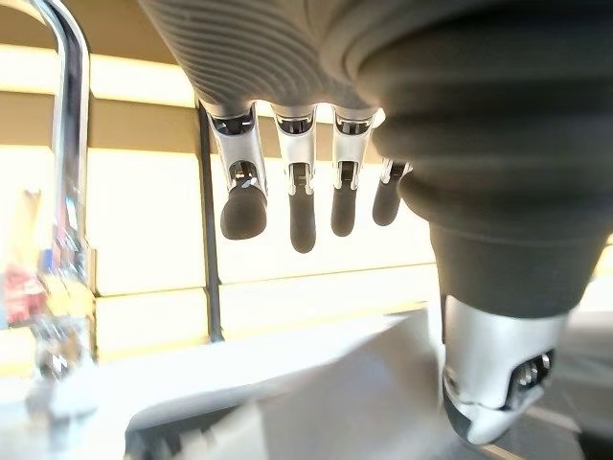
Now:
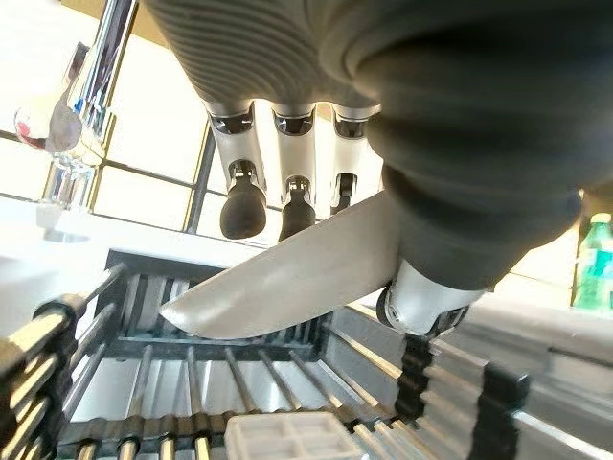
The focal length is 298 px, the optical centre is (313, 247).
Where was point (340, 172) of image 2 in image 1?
moved
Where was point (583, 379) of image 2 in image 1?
out of view
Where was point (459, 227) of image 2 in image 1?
on the gripper
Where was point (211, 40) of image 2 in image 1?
on the gripper
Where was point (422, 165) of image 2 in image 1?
on the gripper
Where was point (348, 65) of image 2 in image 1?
on the gripper
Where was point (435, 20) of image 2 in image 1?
on the gripper
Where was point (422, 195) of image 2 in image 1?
on the gripper
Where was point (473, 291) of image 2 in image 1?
on the gripper
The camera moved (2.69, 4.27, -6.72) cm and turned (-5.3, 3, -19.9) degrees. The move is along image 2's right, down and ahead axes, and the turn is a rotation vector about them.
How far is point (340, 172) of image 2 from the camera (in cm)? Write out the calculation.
Same point in image 1: it moved, so can't triangulate
Estimated depth ~ 15.1 cm
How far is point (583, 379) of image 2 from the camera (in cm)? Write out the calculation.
Same point in image 1: out of view, so can't triangulate
Estimated depth ~ 19.8 cm
